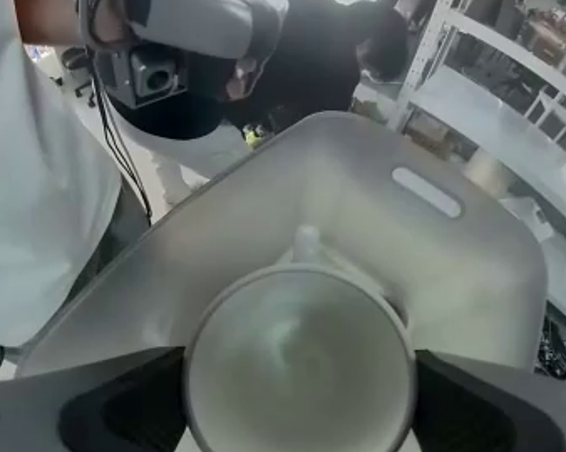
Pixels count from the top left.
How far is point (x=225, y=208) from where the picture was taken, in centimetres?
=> 19.3 centimetres
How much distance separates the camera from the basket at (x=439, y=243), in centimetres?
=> 25.5 centimetres
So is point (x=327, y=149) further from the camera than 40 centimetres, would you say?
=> no
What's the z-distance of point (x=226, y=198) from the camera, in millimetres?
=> 187 millimetres
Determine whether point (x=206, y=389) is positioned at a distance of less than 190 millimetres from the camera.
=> yes
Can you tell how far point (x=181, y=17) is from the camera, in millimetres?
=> 88 millimetres
